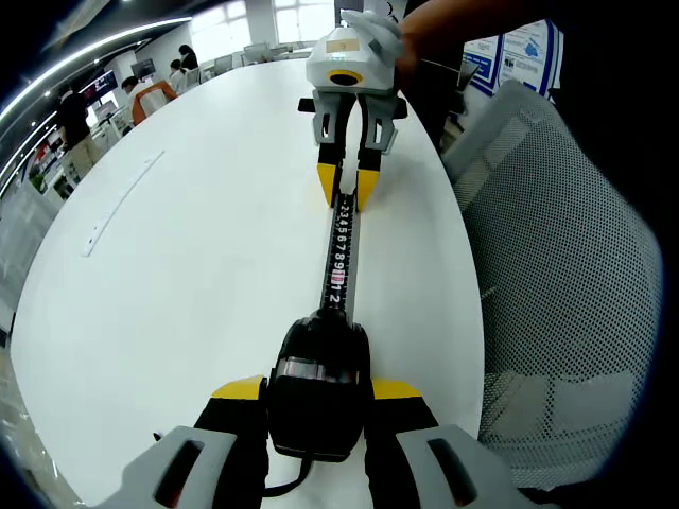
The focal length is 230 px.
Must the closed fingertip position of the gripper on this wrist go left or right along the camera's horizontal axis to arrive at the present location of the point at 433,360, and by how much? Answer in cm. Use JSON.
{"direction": "right", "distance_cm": 8.6}

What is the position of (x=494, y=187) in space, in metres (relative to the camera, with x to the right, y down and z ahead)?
(0.216, -0.106, 0.216)

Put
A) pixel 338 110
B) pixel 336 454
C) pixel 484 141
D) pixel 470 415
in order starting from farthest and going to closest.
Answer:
1. pixel 484 141
2. pixel 338 110
3. pixel 470 415
4. pixel 336 454

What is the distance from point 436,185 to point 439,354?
0.735 ft

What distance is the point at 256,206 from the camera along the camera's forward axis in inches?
9.97

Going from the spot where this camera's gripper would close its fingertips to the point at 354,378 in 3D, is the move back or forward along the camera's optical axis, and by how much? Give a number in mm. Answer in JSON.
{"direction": "back", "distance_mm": 31}

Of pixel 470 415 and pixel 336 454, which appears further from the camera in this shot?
pixel 470 415

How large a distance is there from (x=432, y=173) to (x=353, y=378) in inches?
12.20

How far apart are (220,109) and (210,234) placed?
1.722 ft

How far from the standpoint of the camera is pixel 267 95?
19.88 inches

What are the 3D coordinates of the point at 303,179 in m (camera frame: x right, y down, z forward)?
(-0.030, -0.116, 0.275)

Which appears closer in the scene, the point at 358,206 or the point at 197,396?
the point at 197,396

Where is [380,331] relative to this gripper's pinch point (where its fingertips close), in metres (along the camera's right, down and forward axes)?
(0.041, -0.007, 0.063)

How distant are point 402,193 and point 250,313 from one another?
0.727 ft

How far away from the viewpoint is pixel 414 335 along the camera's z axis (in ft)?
0.575

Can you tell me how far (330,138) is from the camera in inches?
8.17

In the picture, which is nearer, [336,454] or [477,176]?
[336,454]

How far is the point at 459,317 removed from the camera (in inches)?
7.10

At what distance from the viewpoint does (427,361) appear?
0.537 feet

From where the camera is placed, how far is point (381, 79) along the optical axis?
0.134 metres

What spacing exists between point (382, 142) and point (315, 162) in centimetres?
12.5

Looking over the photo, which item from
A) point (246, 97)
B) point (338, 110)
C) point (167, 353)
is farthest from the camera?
point (246, 97)

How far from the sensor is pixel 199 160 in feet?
1.066

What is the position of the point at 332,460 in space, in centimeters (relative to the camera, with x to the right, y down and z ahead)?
(0.3, 8.6, 7.4)

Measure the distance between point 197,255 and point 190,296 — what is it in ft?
0.164

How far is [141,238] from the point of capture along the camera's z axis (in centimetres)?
24.1

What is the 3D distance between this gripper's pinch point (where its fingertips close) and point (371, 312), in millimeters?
82
